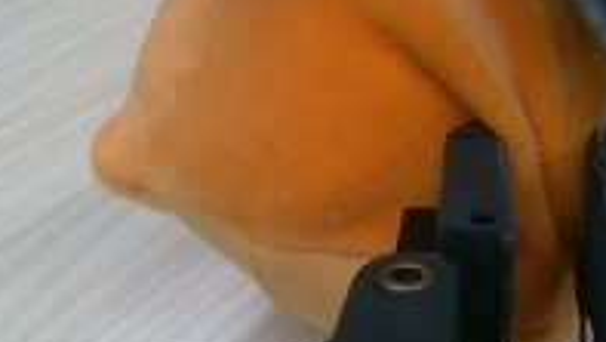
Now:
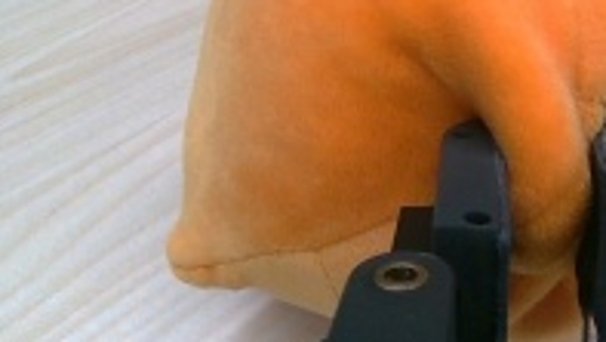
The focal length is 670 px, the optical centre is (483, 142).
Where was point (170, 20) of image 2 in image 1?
[130, 69]
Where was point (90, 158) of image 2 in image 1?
[54, 211]
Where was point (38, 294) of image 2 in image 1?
out of view
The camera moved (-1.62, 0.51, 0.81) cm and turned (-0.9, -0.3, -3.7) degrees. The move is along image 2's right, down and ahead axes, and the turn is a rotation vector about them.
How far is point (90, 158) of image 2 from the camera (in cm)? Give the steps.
In image 1: (54, 211)
Lens distortion: small
Corrected for the turn = (54, 211) rotated by (0.9, 0.3, 3.7) degrees = (56, 173)
Disparity in x = 56 - 90 = -34 px
Pixels from centre = 56 - 483 = -427 px
Depth = (focal length * move right - pixels from centre * move ahead) / disparity = (670 * (-1.62) - (-427) * 0.81) / (-34) = (-1085.4 - (-345.87)) / (-34) = -739.53 / (-34) = 21.8 cm
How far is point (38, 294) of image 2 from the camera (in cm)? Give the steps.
In image 1: out of view, so can't triangulate
Depth by eye ≈ 18.0 cm
